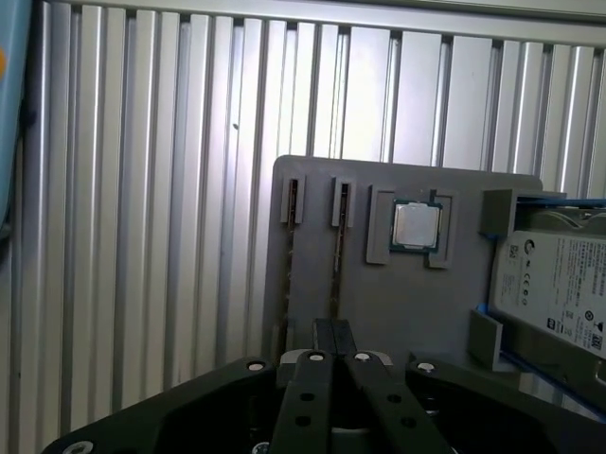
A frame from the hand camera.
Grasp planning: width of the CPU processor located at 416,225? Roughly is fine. 34 mm
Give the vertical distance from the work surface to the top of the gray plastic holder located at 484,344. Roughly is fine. 45 mm
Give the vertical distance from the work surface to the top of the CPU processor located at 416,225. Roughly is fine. 20 mm
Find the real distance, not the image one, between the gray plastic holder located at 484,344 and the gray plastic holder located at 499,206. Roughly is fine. 99 mm
